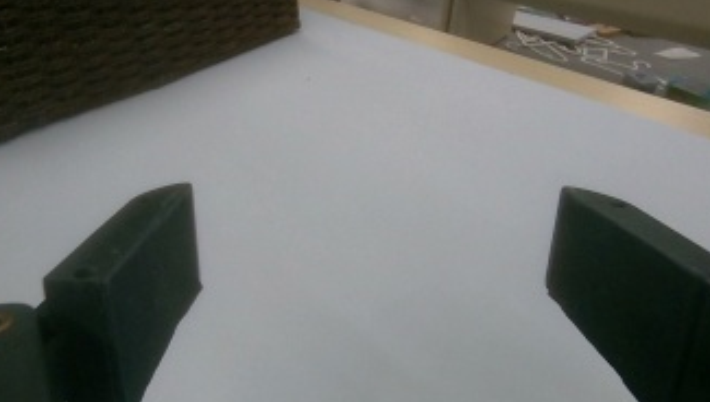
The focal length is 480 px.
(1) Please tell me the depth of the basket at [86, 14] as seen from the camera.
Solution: 346 mm
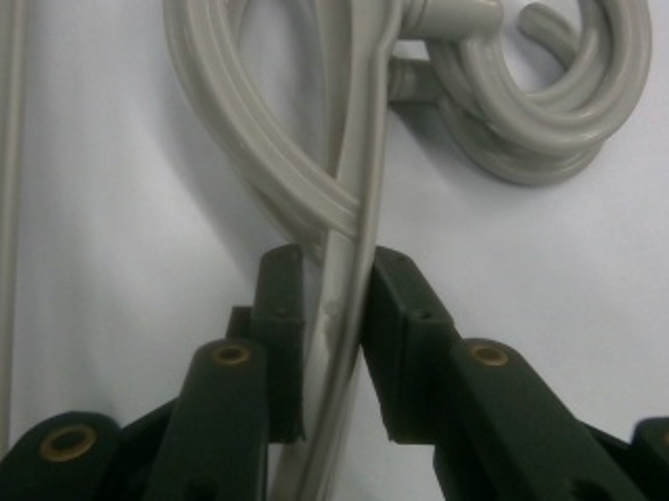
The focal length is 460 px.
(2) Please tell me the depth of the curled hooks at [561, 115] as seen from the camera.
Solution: 143 mm
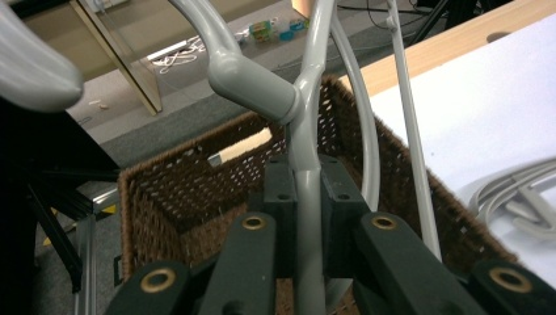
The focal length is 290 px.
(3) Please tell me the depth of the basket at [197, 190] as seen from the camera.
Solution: 352 mm
